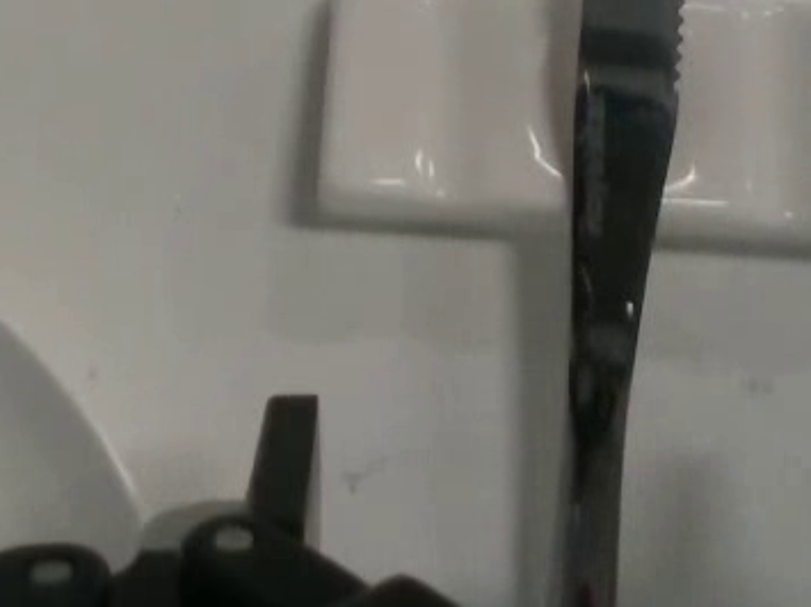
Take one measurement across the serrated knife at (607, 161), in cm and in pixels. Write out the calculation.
True size ≈ 1.6 cm
Endpoints: (574, 159), (667, 165)
Size in the image = √((667 − 574)² + (165 − 159)²) = 93 px
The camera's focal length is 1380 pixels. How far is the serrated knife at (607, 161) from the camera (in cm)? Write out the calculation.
Distance from the camera = focal length × true size / size in the image = 1380 × 1.6 / 93 = 23.7 cm
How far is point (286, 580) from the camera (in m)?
0.122
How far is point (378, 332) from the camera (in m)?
0.254
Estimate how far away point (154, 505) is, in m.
0.250
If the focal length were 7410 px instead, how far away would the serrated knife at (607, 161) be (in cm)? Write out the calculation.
Distance from the camera = focal length × true size / size in the image = 7410 × 1.6 / 93 = 127.5 cm
